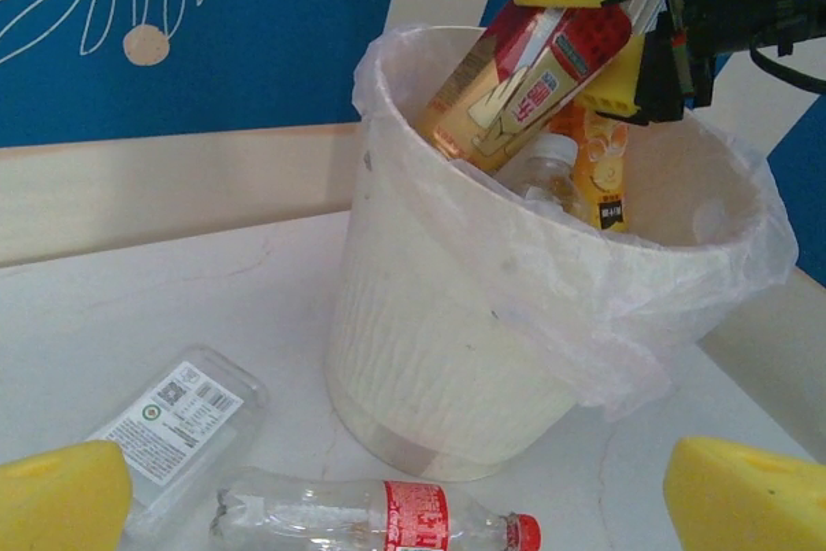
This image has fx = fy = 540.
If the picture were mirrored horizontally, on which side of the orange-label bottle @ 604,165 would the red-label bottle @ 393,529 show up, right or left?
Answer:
Right
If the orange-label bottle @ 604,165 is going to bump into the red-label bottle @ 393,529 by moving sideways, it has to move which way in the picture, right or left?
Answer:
Left
